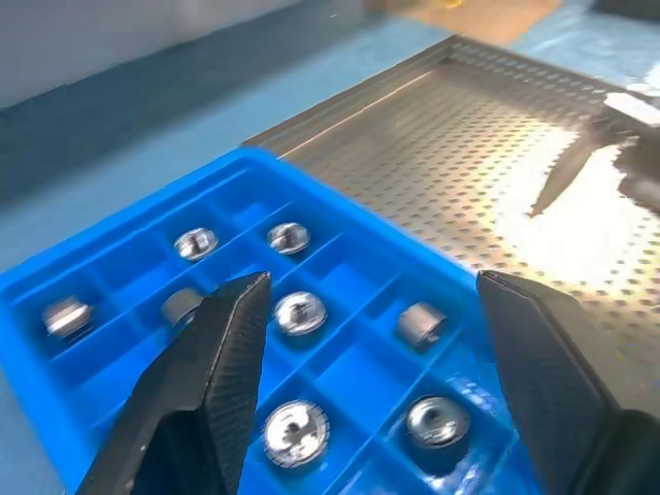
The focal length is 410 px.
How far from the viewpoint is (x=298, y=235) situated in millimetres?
320

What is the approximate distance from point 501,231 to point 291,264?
0.199m

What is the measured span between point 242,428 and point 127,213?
275 millimetres

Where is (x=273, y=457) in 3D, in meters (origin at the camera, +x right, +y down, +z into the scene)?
(-0.031, 0.109, 0.210)

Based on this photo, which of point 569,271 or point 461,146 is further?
point 461,146

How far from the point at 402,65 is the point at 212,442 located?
0.558m

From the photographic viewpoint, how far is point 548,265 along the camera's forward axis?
0.337 meters

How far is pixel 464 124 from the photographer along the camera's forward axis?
1.592 ft

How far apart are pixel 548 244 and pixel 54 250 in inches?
15.48

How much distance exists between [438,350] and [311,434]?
0.313 feet

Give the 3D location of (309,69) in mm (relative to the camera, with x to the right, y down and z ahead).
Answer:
(-32, -263, 582)

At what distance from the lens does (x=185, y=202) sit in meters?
0.328

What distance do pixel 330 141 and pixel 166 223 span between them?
0.222 metres

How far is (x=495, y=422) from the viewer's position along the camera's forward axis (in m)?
0.215

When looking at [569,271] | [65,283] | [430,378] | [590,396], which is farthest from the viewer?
[569,271]

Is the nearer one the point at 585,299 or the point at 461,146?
the point at 585,299

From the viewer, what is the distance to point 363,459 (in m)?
0.213

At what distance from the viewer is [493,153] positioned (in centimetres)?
44.4

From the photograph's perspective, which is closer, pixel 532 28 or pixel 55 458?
pixel 55 458

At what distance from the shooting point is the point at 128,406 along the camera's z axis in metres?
0.062

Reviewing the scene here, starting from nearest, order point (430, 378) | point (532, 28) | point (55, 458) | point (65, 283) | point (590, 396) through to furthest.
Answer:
point (590, 396), point (55, 458), point (430, 378), point (65, 283), point (532, 28)

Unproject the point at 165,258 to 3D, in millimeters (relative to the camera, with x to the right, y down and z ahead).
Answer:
(-129, 6, 311)

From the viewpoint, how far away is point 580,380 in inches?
2.51
